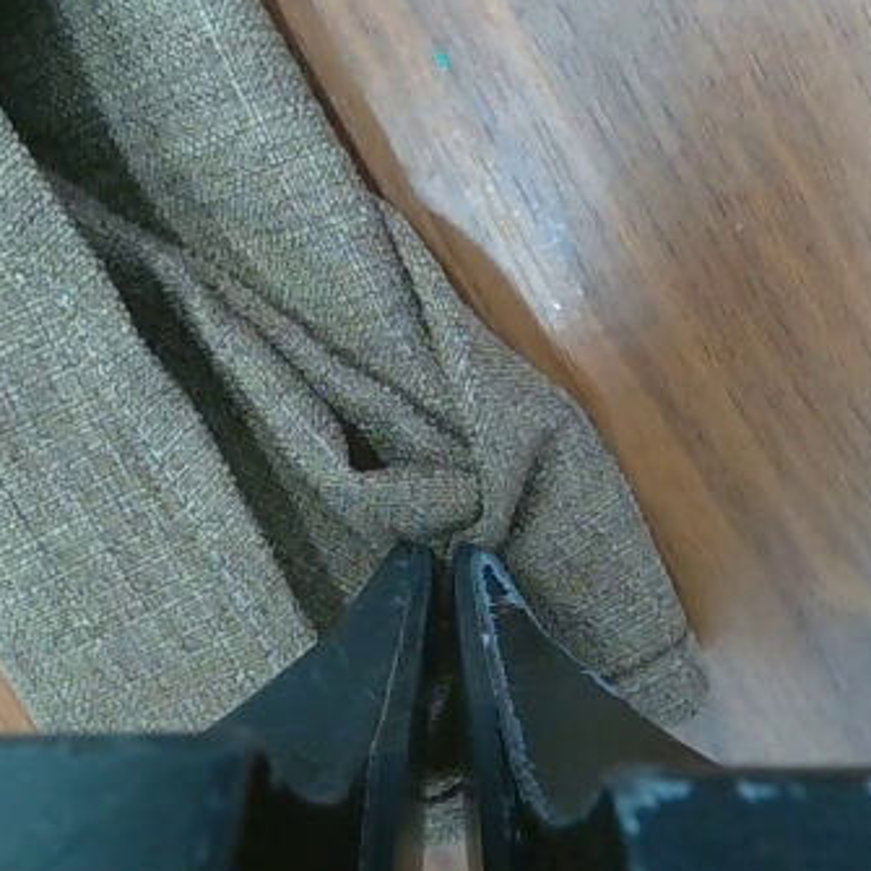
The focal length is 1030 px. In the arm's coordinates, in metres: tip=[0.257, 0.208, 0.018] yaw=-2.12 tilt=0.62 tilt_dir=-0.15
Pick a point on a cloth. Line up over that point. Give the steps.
Cloth: at (162, 370)
Going straight down, the gripper lands at: (442, 568)
Offset right in the image ≈ -0.035 m
Offset up in the image ≈ 0.031 m
Image right, in the arm's axes = (cos(yaw), sin(yaw)) = (cos(-2.12), sin(-2.12)) = (-0.522, -0.853)
Image up, in the arm's axes = (-sin(yaw), cos(yaw)) = (0.853, -0.522)
Move = offset right × image right + offset up × image up = -0.035 × (-0.522, -0.853) + 0.031 × (0.853, -0.522) = (0.045, 0.014) m
Target = tip + move = (0.257, 0.208) + (0.045, 0.014) = (0.302, 0.222) m
Distance to move = √(0.045² + 0.014²) = 0.047 m
Already lined up (within 0.02 m)? 0.047 ≥ 0.02, so no
